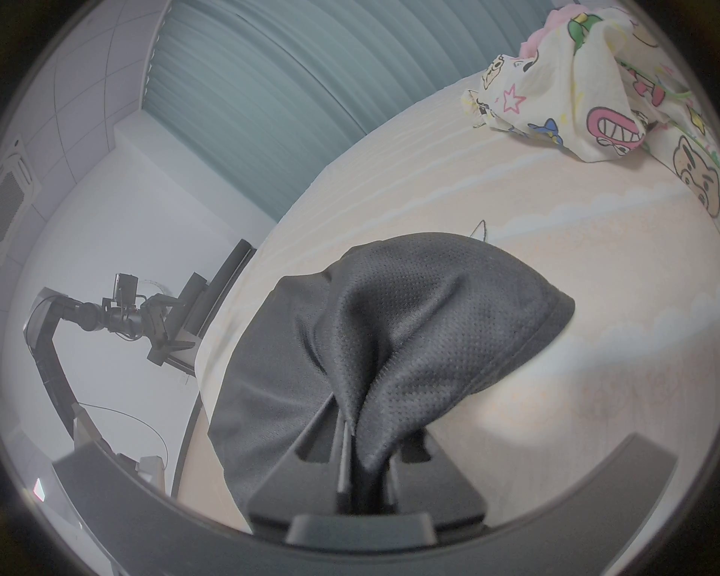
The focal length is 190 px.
The spot at pixel (403, 221) to the spot at pixel (383, 235), how far? Use a full sentence. Answer: The 3D distance between the spot at pixel (403, 221) and the spot at pixel (383, 235) comes to 23 millimetres.
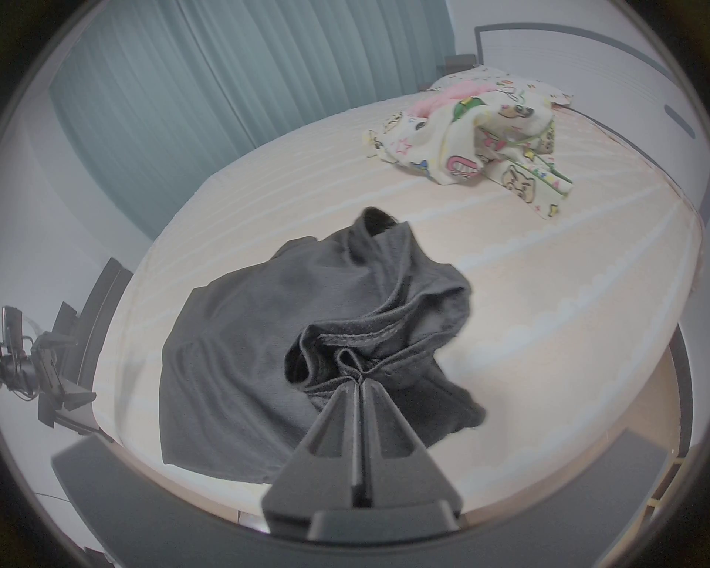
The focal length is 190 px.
The spot at pixel (303, 129) to the spot at pixel (493, 400), how far? Use a full sentence. Answer: The 3D distance between the spot at pixel (303, 129) and the spot at pixel (493, 400) comes to 1223 millimetres.
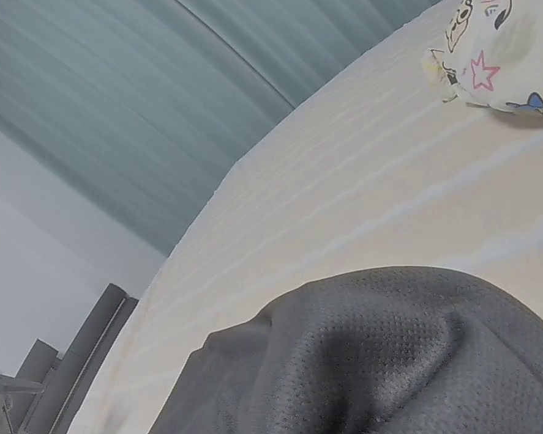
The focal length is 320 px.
The spot at pixel (193, 39) to the spot at pixel (524, 289), how far? Use a full sentence. Answer: The 3D distance between the spot at pixel (193, 39) and the spot at pixel (524, 289) comes to 1791 millimetres.
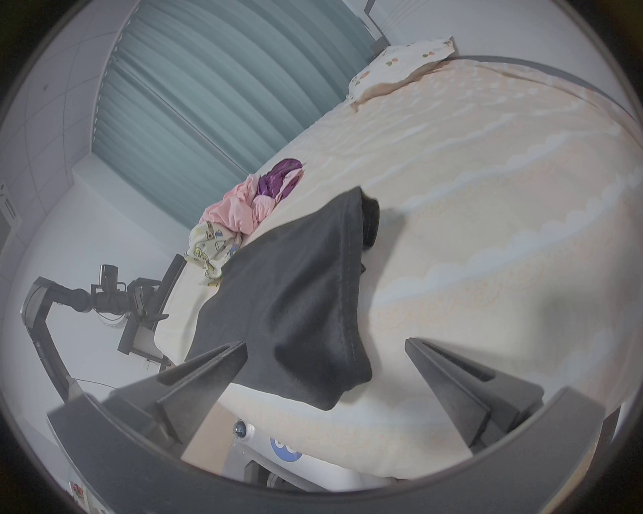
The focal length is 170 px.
The spot at pixel (394, 281) to the spot at pixel (412, 120), how far? Use a full sentence. Answer: The 3D distance between the spot at pixel (394, 281) and the spot at pixel (412, 120) comes to 291 millimetres.
